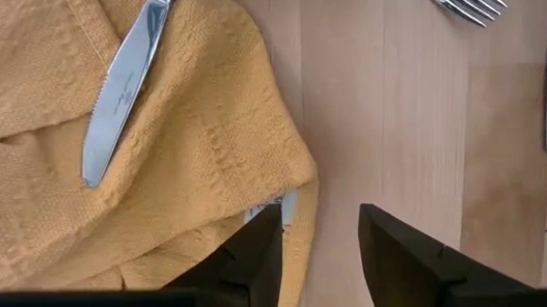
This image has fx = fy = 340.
Query: How far apart are point [414, 23] and point [121, 151] in real space, point to point? Tell me briefly.
Result: approx 6.9 inches
Query: Compute the norm of the vector from point [93, 130] to point [195, 275]. Tell me briefly.
Result: Roughly 5.9 inches in a straight line.
Query: So which is further, point [414, 23] or point [195, 275]? Tell me briefly.
Result: It would be point [414, 23].
Query: Range to point [93, 130]? Tell me briefly.
Result: Close to 7.2 inches.
Query: Estimate the real-world distance between point [276, 278] and point [412, 219]. Tell me briefly.
Result: It comes to 5.5 inches.
Query: nearer the camera? point [412, 219] or point [276, 278]
Tell me briefly.
Result: Closer: point [276, 278]
Query: Give the depth of point [121, 151] relative to the camera. Tell me briefly.
Result: Roughly 7.2 inches from the viewpoint.
Query: What's the distance to point [72, 51] from the camera position? Tell me briefly.
Result: About 7.2 inches.
